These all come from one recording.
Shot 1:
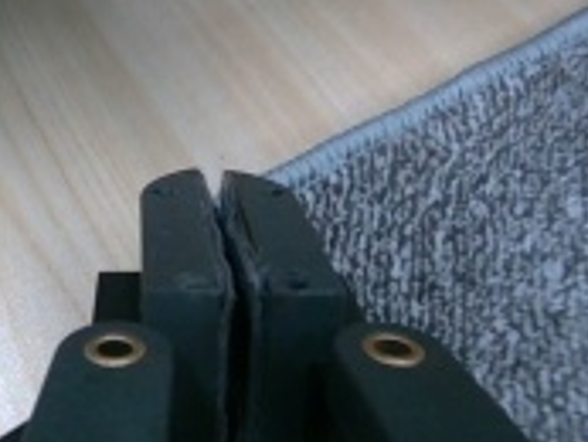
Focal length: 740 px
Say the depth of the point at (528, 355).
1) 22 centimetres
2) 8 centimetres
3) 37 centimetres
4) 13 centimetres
4) 13 centimetres
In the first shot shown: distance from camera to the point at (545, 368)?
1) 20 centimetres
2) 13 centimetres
2) 13 centimetres
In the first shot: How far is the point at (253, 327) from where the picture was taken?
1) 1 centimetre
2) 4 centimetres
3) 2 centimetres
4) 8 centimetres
4) 8 centimetres
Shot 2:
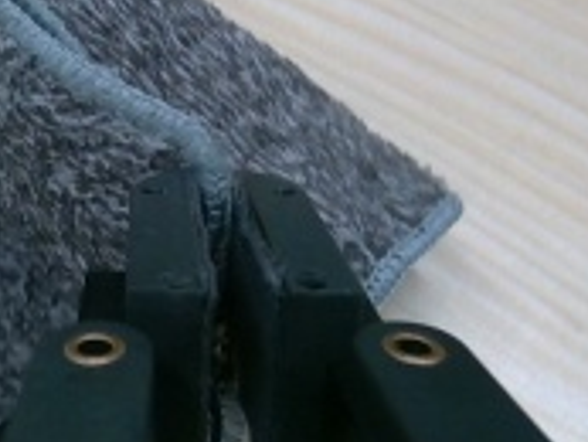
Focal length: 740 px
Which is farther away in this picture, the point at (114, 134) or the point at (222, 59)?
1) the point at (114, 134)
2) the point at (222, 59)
2) the point at (222, 59)
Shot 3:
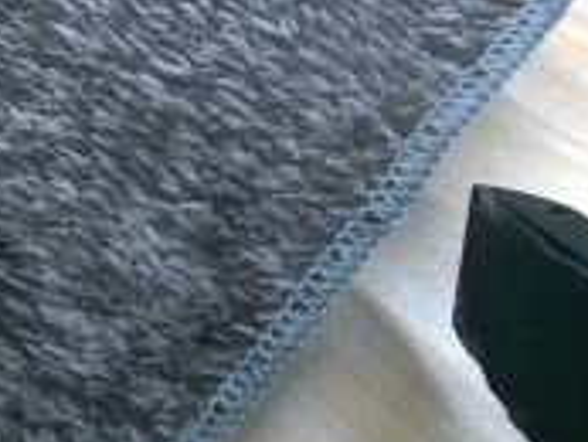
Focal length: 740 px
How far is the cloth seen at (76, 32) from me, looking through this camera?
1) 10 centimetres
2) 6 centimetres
1) 10 centimetres
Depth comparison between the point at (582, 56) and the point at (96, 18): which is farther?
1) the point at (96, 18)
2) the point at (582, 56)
2) the point at (582, 56)
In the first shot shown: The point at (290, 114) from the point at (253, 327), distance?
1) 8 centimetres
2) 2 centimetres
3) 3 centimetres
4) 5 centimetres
1) 8 centimetres
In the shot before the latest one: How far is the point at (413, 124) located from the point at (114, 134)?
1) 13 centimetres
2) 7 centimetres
1) 13 centimetres
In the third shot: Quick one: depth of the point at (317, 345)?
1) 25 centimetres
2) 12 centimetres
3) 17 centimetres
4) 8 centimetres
2) 12 centimetres
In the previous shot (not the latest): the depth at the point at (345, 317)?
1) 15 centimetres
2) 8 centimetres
2) 8 centimetres
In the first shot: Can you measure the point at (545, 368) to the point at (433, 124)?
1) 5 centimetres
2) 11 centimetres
1) 5 centimetres
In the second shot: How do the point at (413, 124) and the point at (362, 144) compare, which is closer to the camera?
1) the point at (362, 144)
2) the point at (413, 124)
1) the point at (362, 144)
